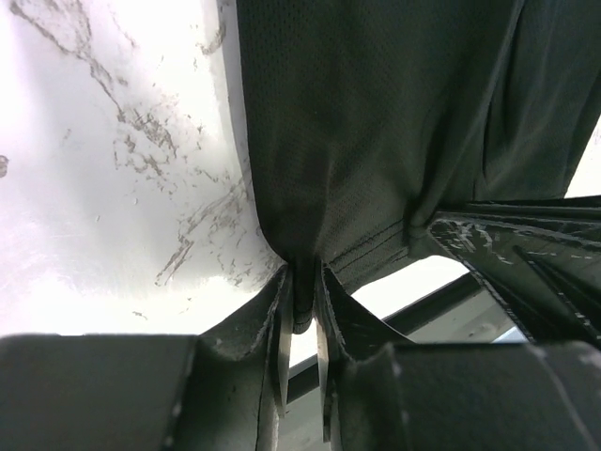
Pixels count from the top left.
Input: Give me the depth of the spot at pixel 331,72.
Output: 11.1 cm
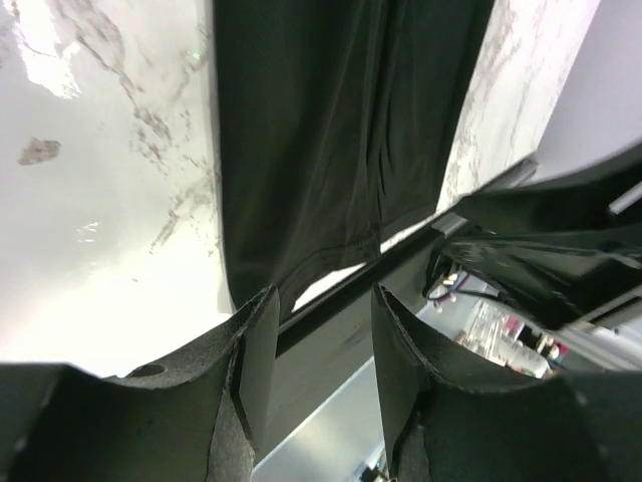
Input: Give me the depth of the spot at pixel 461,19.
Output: 25.5 cm
